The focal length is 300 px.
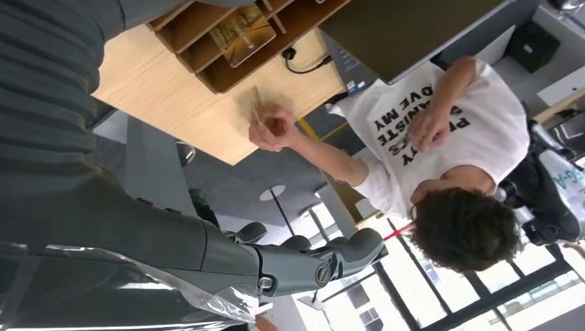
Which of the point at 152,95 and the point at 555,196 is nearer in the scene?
the point at 152,95

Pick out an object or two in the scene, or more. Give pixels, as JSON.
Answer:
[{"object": "thin card", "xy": [257, 105]}]

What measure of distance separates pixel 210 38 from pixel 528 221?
6.528ft

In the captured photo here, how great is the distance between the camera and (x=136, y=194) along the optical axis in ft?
3.93

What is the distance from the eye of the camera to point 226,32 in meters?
0.29

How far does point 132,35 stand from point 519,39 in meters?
3.15

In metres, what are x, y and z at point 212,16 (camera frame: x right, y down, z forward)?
(-0.075, -0.144, 0.278)

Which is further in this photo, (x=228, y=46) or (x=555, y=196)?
(x=555, y=196)

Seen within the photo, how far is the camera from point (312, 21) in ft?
0.98

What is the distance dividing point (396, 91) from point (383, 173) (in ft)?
0.76

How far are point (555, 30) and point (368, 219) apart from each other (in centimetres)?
202.0

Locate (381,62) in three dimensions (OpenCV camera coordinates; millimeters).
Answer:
(96, -115, 318)

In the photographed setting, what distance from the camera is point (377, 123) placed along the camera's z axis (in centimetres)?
84.9

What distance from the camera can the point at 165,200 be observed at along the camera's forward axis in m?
1.18

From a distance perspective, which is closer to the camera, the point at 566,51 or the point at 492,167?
the point at 492,167

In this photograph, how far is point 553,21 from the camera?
2.22 m

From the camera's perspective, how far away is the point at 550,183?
1.52 meters

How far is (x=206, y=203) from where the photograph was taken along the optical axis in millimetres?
2517
